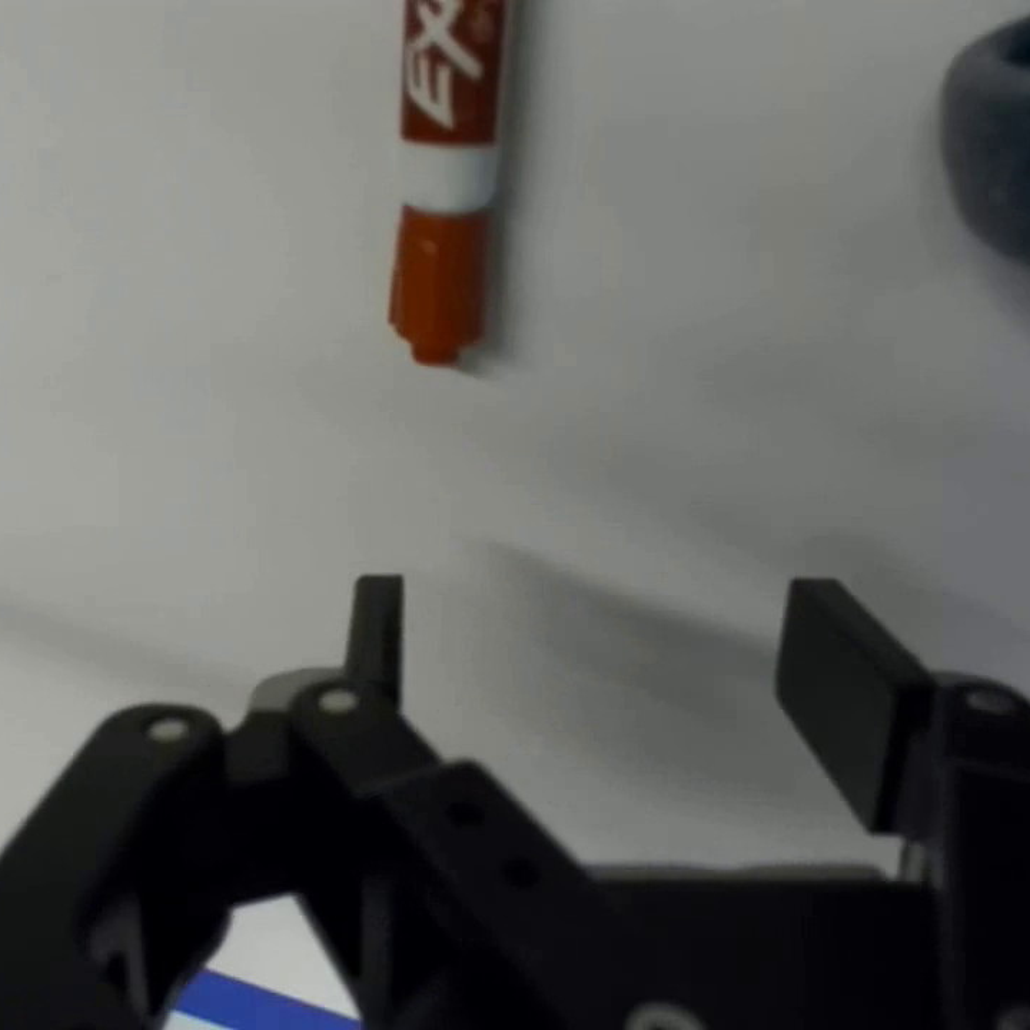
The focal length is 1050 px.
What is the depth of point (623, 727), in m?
0.23
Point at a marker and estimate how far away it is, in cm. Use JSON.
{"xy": [454, 45], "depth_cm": 16.0}
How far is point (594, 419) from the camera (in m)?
0.20
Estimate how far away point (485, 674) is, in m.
0.23
